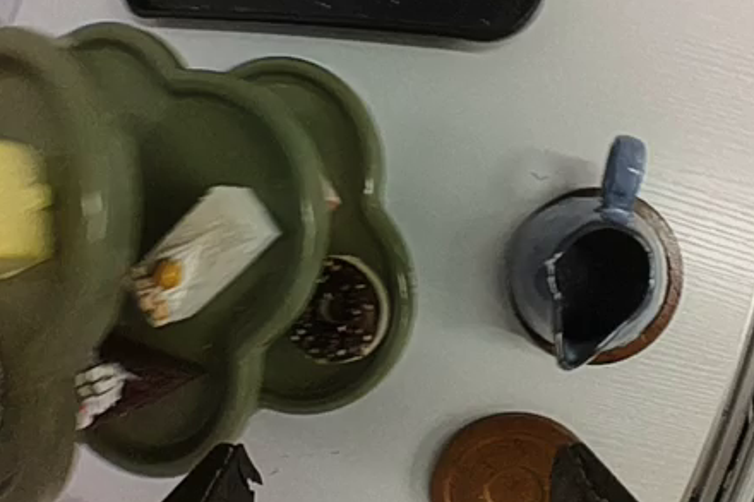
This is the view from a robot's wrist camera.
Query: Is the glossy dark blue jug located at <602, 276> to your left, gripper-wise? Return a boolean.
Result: false
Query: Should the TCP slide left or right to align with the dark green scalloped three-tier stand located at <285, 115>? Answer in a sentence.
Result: That's left.
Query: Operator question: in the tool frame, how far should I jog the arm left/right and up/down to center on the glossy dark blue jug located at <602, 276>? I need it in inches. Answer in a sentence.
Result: Shift 3.6 inches to the right and 2.7 inches down.
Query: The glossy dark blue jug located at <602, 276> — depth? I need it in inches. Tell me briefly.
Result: About 10.3 inches.
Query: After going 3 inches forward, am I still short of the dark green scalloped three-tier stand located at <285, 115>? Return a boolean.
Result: true
